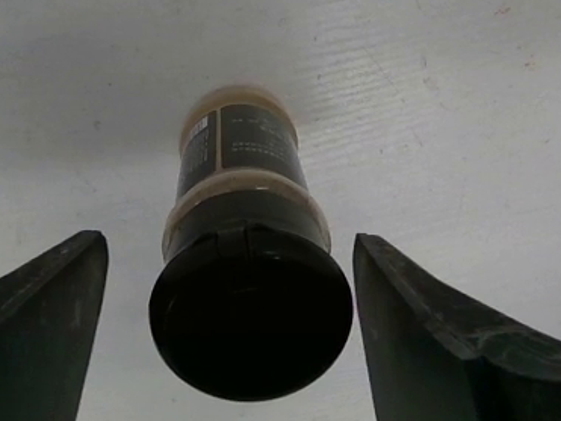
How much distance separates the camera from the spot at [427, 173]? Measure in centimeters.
Roughly 22 cm from the viewpoint.
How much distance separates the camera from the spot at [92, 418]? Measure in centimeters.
Roughly 27 cm from the viewpoint.
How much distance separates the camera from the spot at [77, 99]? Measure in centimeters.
Roughly 20 cm from the viewpoint.
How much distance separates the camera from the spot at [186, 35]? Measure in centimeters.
Roughly 19 cm from the viewpoint.
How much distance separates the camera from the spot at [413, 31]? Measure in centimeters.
Roughly 20 cm from the viewpoint.
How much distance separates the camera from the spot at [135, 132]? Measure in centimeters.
Roughly 20 cm from the viewpoint.
